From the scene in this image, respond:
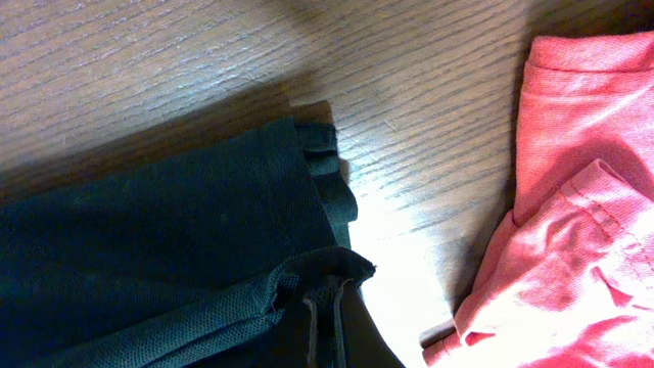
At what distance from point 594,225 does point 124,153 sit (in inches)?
7.91

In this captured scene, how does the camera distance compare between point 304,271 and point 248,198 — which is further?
point 248,198

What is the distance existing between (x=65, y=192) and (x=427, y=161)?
0.172 meters

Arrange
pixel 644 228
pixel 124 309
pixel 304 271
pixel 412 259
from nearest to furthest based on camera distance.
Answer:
pixel 304 271, pixel 644 228, pixel 124 309, pixel 412 259

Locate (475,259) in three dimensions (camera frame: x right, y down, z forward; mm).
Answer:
(91, 46, 197)

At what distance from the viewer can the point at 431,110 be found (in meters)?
0.151

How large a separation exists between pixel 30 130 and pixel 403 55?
164 millimetres

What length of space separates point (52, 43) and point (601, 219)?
223 mm

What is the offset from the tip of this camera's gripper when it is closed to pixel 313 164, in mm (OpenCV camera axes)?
(-5, -43, 58)

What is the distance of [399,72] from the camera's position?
0.466 ft

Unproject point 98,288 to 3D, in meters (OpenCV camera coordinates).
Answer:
(-0.103, 0.049, 0.150)

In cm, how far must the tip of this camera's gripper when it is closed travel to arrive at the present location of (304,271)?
1.1

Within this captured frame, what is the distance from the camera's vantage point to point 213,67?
13.6cm

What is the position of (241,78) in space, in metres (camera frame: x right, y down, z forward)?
(-0.034, -0.044, 0.139)

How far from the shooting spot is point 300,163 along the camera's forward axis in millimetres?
140

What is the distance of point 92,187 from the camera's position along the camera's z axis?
15.3 cm

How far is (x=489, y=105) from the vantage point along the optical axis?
15.2 cm

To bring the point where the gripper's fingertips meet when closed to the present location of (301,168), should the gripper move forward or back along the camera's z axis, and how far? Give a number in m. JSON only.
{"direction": "forward", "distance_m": 0.045}

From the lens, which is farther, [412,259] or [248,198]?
[412,259]

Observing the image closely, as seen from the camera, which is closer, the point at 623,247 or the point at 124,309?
the point at 623,247

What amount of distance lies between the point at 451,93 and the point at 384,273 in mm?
109

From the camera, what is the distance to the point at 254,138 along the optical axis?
0.145 metres

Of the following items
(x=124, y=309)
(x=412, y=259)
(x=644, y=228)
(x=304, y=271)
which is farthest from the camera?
(x=412, y=259)

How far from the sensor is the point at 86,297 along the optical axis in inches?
5.85

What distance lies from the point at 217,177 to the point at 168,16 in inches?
2.62

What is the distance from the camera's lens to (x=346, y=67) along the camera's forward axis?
14.0 cm

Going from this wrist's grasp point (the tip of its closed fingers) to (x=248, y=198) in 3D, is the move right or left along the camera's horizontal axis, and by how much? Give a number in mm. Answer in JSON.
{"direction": "left", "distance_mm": 33}
